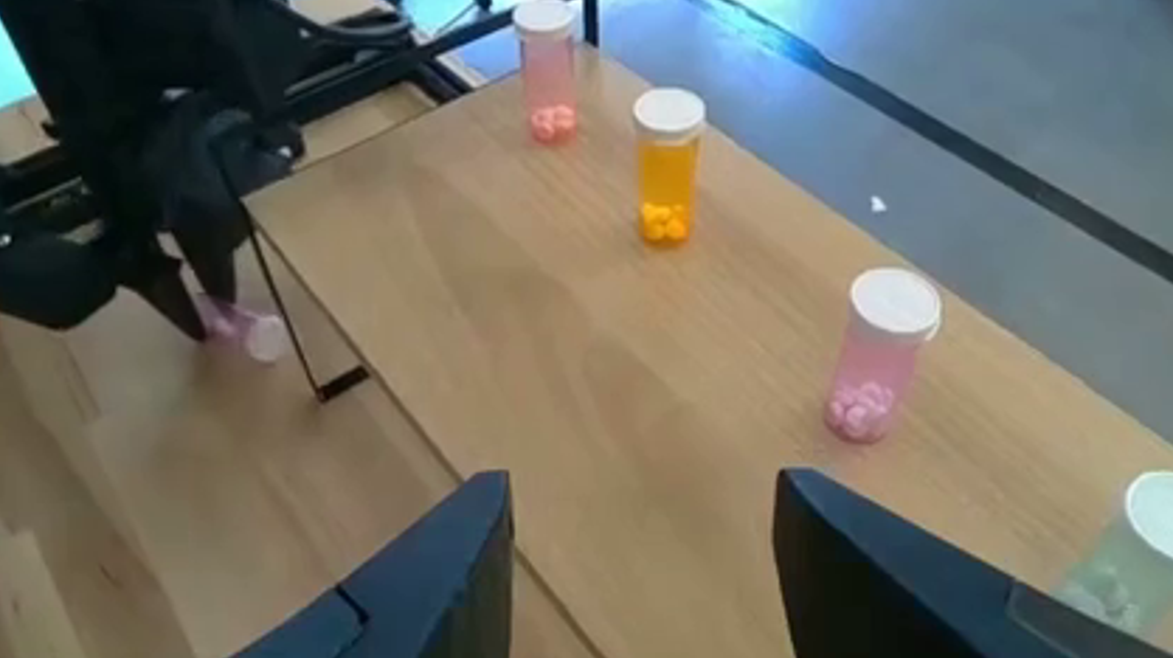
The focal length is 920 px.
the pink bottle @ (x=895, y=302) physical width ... 0.022 meters
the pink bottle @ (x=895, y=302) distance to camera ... 0.272 meters
